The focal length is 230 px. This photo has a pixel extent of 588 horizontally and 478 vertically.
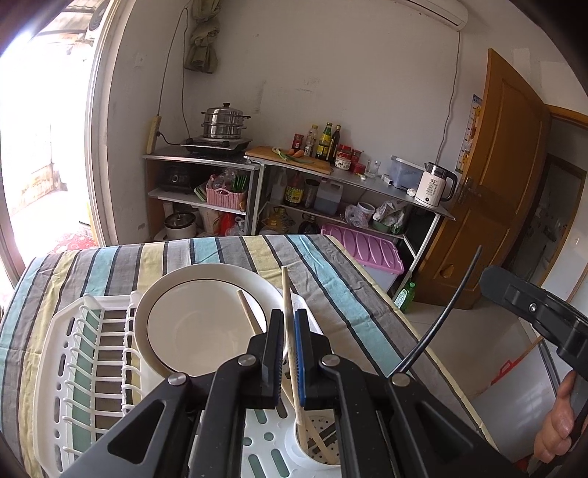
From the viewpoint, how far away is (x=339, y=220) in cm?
146.3

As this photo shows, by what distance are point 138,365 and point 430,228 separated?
55.07 inches

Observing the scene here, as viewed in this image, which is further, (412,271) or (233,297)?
(412,271)

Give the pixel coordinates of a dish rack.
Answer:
(85, 353)

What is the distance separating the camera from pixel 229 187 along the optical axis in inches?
45.95

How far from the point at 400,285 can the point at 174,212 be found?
1.64 metres

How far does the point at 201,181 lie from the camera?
1.28 m

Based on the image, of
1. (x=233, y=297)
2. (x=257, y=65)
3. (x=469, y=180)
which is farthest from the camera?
(x=257, y=65)

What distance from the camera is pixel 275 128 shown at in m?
1.34

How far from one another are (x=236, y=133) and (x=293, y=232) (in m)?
0.81

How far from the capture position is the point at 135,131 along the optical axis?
0.88m

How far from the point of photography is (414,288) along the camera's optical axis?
4.241 ft

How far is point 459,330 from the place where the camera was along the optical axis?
1342 millimetres

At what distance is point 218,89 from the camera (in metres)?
1.20

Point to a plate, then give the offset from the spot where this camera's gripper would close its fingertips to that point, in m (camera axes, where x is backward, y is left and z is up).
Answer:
[199,313], offset (-0.092, 0.098, -0.024)

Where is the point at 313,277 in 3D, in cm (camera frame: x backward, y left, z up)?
(-40.8, -4.1, -3.6)

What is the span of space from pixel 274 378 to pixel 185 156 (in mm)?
1269

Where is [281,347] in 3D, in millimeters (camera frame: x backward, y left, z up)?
(-93, 4, -39)
